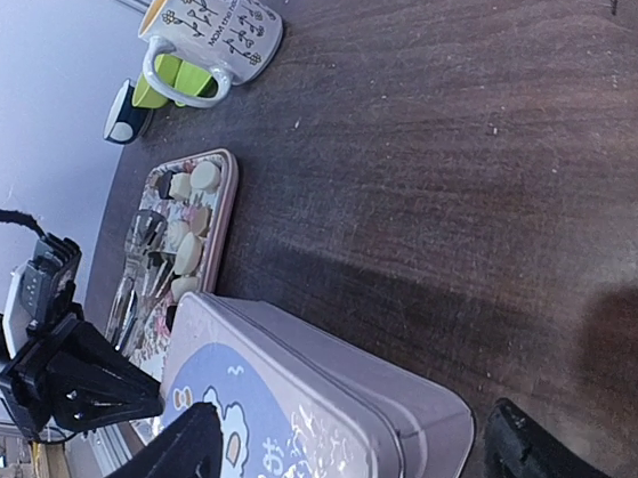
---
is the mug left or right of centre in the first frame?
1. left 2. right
1
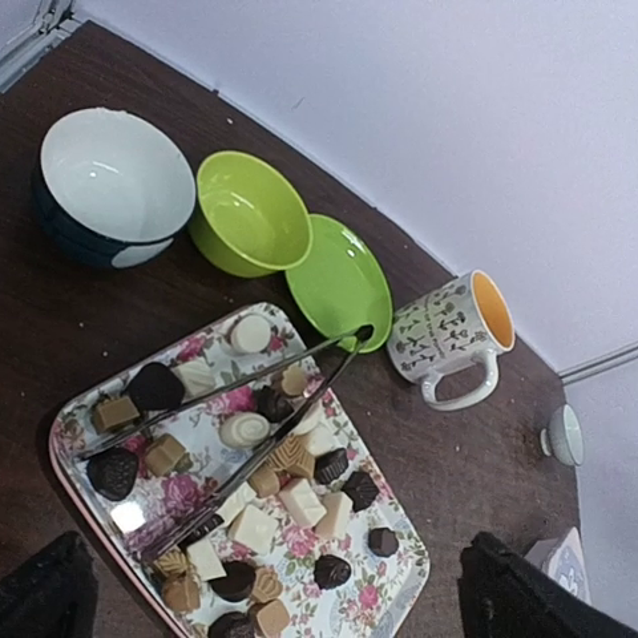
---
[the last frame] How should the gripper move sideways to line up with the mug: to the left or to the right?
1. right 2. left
1
